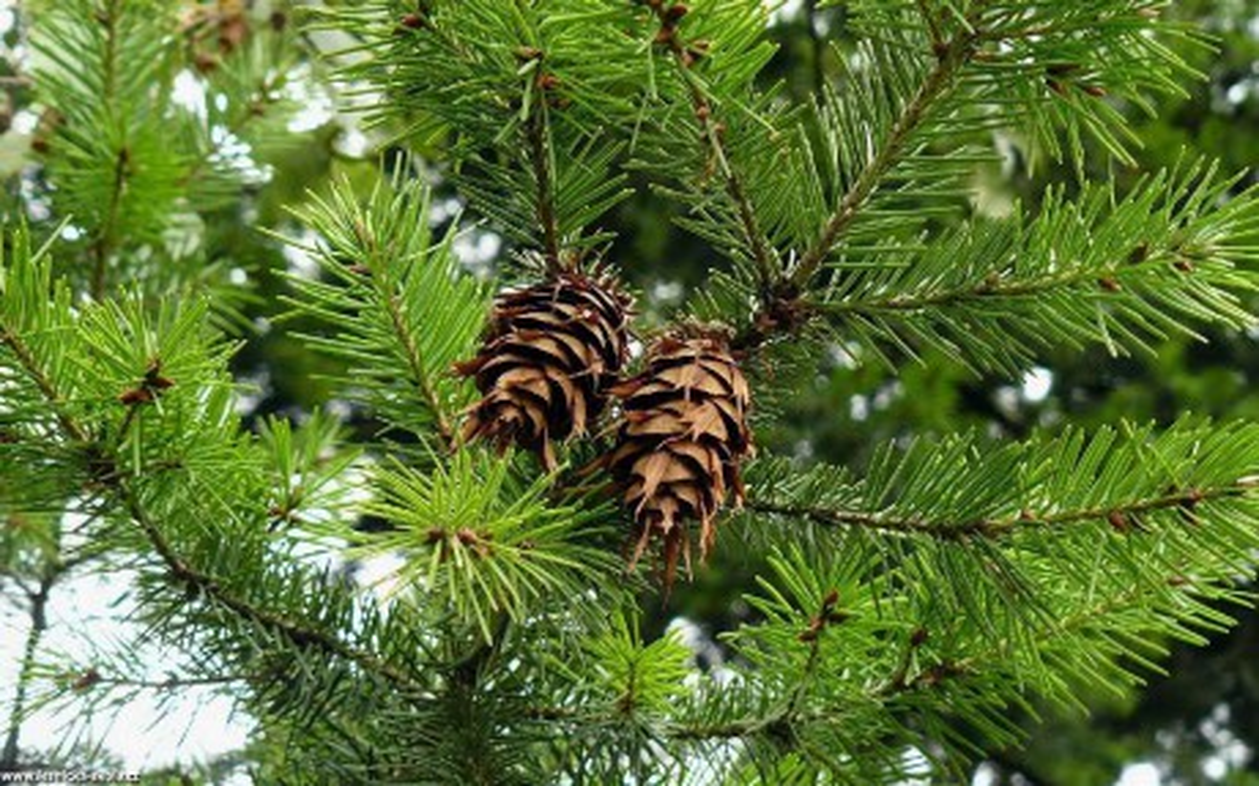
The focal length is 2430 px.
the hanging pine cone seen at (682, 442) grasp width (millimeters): 36
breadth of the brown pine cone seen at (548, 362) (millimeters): 38
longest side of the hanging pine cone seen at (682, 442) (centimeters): 7
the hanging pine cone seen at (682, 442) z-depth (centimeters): 65
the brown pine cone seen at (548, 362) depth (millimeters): 660
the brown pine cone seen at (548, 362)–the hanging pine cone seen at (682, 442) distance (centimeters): 4
